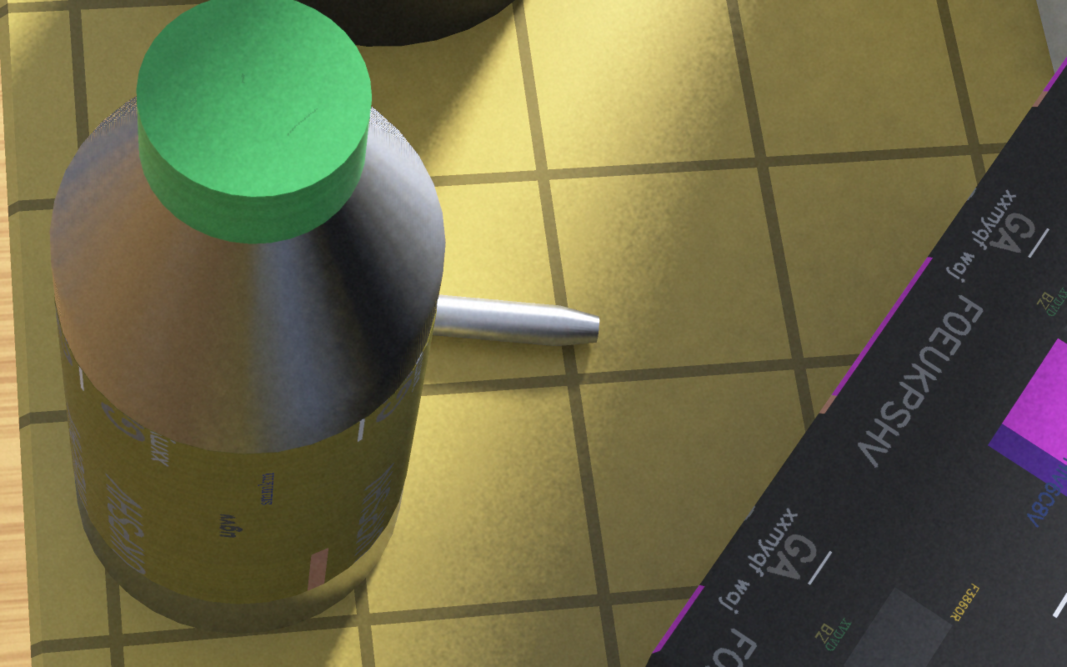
Is it the bottle seen at (x=244, y=319) or the plug seen at (x=513, y=322) that's closer to the camera? Use a full sentence. Of the bottle seen at (x=244, y=319) and the plug seen at (x=513, y=322), nearest the camera position is the bottle.
what's the real distance the plug seen at (x=513, y=322) to the bottle seen at (x=244, y=319)
Use a full sentence. Measured point to point, the plug seen at (x=513, y=322) and the bottle seen at (x=244, y=319) are 12 centimetres apart.
Camera distance of the spot at pixel (x=347, y=122)? Use a full sentence. From the viewpoint of this photo, the spot at pixel (x=347, y=122) is 34 centimetres away.
Is the spot at pixel (x=915, y=438) in front of the spot at pixel (x=241, y=155), as seen from the camera? (yes/no) no
What is the distance between the camera and the spot at pixel (x=283, y=373)? Use a full sentence. From where the picture was taken, the spot at pixel (x=283, y=373) is about 36 centimetres away.
